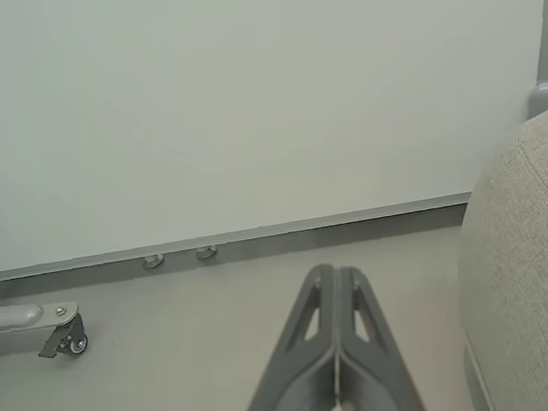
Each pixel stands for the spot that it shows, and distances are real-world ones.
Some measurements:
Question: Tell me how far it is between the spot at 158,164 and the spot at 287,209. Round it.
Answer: My estimate is 21 cm.

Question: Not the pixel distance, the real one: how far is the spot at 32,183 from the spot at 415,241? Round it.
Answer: About 61 cm apart.

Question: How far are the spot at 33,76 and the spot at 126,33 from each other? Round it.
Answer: Around 15 cm.

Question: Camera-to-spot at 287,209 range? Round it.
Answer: I'd estimate 76 cm.

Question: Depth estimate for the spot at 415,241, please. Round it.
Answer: Around 77 cm.

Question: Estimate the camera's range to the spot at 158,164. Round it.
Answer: Its depth is about 72 cm.

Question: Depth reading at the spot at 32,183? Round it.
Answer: Approximately 75 cm.

